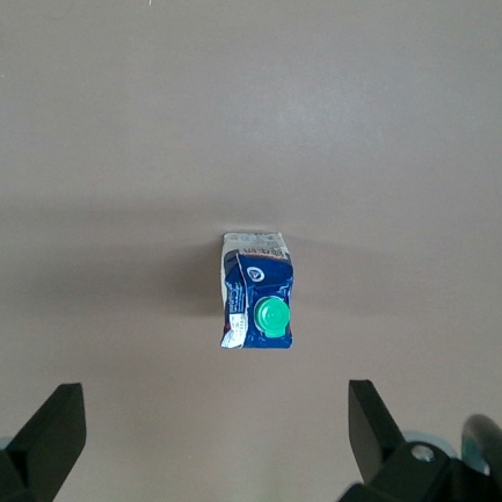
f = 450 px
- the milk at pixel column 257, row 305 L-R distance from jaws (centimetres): 2.4 to the right
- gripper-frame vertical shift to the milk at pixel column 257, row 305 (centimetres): 4.0 down
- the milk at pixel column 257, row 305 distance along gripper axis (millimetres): 238
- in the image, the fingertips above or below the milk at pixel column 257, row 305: below
